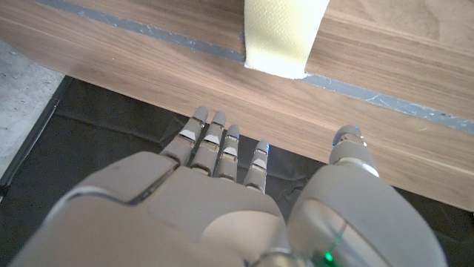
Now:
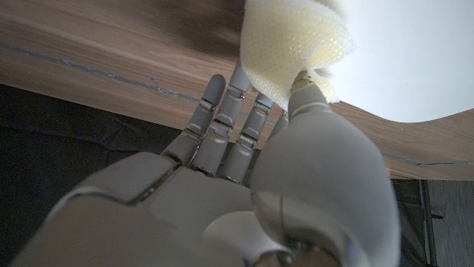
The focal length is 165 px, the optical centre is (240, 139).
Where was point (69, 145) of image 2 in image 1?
[132, 142]
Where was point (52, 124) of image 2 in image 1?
[121, 121]
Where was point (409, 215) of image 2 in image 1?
out of view
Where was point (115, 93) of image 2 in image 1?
[186, 78]
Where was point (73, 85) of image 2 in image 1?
[147, 72]
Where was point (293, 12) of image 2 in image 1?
out of view
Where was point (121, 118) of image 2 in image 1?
[182, 119]
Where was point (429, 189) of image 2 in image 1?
out of view
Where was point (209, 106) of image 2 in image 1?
moved
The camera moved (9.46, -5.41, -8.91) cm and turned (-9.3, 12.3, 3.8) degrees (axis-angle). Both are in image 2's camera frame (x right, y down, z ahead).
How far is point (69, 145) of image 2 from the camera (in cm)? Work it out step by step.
Match in image 1: (132, 142)
Lens distortion: small
Corrected for the turn = (132, 142) rotated by (9.3, -12.3, -3.8) degrees = (70, 123)
Disparity in y = 123 − 145 = -22 px
Pixels from centre = 123 − 139 = -16 px
Depth = (focal length × move down − pixels from centre × move ahead) ÷ disparity = (165 × (-5.41) − (-16) × (-8.91)) ÷ (-22) = (-892.65 − 142.56) ÷ (-22) = -1035.21 ÷ (-22) = 47.1 cm
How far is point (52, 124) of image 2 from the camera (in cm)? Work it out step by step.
Match in image 1: (121, 121)
Lens distortion: small
Corrected for the turn = (121, 121) rotated by (9.3, -12.3, -3.8) degrees = (48, 97)
Disparity in y = 97 − 124 = -27 px
Pixels from centre = 97 − 139 = -42 px
Depth = (focal length × move down − pixels from centre × move ahead) ÷ disparity = (165 × (-5.41) − (-42) × (-8.91)) ÷ (-27) = (-892.65 − 374.22) ÷ (-27) = -1266.87 ÷ (-27) = 46.9 cm
